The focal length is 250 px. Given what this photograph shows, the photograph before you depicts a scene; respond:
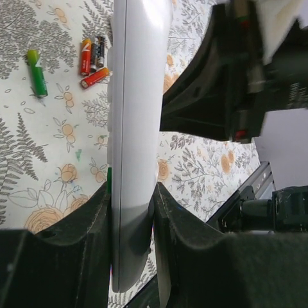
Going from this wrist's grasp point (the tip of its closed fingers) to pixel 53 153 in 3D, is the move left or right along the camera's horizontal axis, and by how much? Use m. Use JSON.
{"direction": "left", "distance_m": 0.083}

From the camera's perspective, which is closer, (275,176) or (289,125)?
(289,125)

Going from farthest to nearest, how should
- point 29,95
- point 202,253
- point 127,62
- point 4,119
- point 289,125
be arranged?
point 289,125 > point 29,95 > point 4,119 > point 127,62 > point 202,253

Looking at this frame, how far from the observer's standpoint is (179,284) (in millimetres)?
62

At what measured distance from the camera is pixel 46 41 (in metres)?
0.25

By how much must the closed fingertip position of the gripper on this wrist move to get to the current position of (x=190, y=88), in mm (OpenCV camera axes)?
(42, -72, 60)

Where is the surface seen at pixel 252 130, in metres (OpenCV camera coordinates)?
(0.078, -0.019, 0.206)

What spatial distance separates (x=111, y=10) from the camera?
0.34 metres

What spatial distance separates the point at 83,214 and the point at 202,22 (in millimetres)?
601

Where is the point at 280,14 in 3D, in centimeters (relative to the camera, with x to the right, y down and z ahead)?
(6.8, -7.5, 14.0)

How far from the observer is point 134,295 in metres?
0.28

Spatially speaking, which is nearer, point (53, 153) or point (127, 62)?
point (127, 62)

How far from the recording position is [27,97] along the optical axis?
22.1 cm

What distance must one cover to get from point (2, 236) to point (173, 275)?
0.05m

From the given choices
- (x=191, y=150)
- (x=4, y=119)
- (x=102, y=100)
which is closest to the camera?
(x=4, y=119)

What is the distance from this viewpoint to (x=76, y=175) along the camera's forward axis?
0.25 meters

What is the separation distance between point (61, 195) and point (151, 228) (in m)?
0.14

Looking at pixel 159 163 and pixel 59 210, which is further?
pixel 159 163

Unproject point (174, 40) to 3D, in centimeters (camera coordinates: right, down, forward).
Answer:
(3.6, -20.6, 46.1)

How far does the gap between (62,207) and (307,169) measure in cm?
70.6

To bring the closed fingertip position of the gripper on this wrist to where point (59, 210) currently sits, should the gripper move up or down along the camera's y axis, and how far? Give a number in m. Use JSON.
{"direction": "down", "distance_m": 0.033}

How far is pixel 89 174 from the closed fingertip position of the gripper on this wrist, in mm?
124

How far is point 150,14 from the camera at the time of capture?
0.238 ft

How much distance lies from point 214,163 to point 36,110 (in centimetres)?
35.5

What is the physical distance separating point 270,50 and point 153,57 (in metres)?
0.10

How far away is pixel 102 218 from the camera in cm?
9.0

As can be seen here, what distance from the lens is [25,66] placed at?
0.737 feet
